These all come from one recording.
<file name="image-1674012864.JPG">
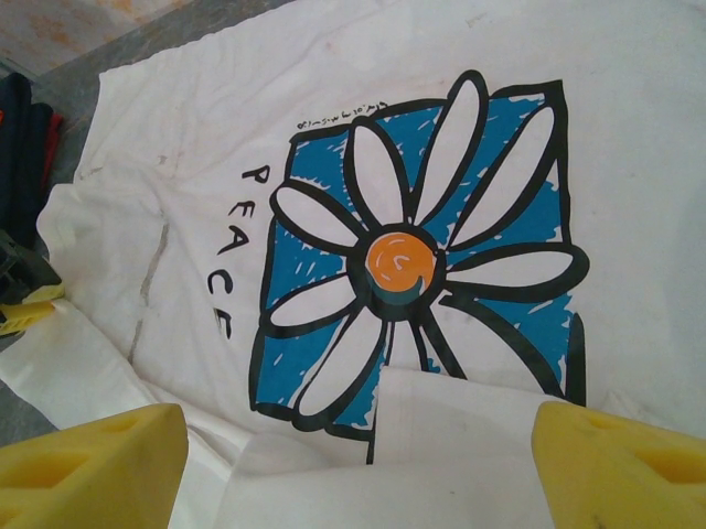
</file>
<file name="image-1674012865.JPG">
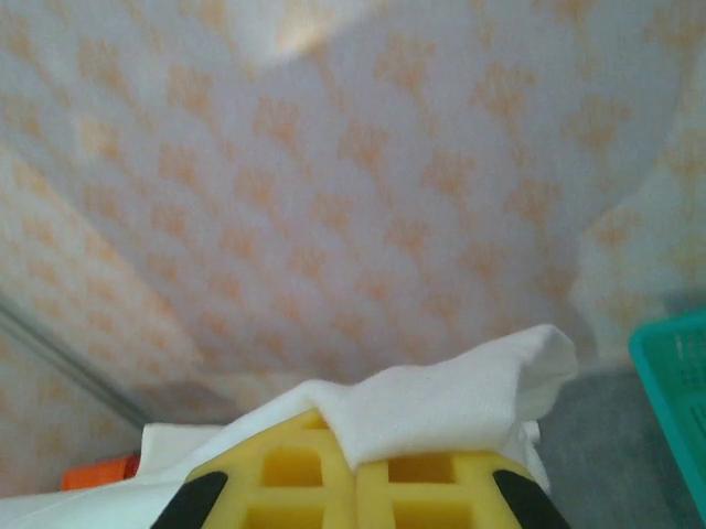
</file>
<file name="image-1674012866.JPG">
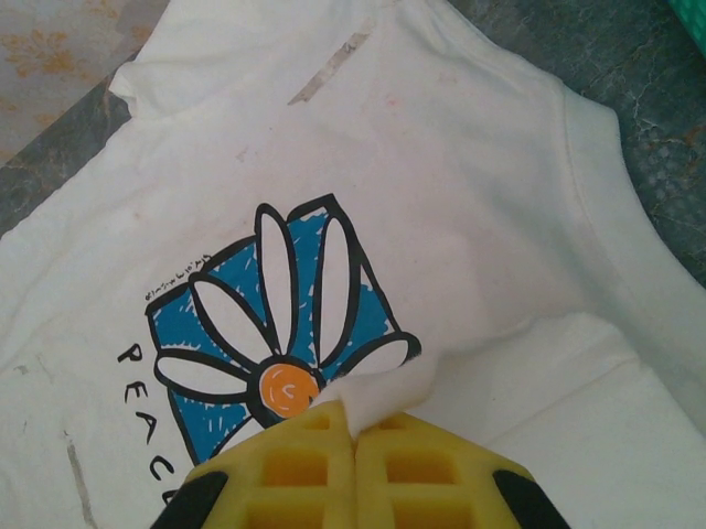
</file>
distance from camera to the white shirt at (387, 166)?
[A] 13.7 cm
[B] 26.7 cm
B

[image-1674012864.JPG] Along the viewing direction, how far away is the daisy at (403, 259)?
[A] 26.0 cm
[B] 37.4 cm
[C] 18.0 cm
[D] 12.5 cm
A

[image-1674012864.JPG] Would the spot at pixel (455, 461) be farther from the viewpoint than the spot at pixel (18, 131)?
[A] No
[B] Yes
A

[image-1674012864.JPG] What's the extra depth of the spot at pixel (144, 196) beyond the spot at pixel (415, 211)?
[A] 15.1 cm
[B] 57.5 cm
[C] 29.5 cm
A

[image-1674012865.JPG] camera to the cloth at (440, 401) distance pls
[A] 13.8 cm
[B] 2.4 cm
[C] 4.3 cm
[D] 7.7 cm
D

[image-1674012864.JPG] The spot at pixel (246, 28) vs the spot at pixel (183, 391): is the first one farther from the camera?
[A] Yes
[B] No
A

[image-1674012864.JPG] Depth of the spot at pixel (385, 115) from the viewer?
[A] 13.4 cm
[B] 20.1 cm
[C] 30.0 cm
C

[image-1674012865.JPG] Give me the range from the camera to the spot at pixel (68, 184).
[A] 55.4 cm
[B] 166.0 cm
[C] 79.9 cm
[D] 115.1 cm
A

